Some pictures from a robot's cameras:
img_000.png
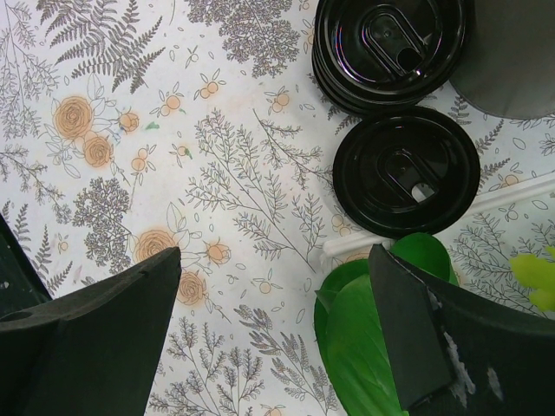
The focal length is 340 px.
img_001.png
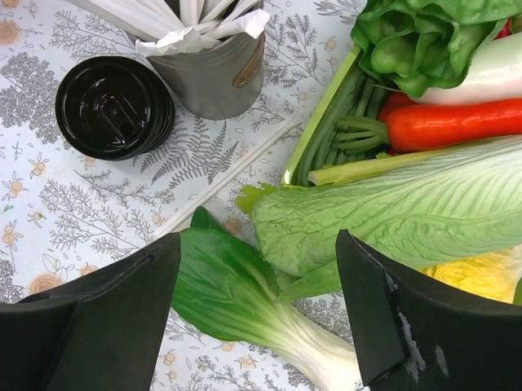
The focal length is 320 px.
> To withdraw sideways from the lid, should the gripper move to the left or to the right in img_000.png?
Left.
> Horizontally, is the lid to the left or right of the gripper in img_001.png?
Left.
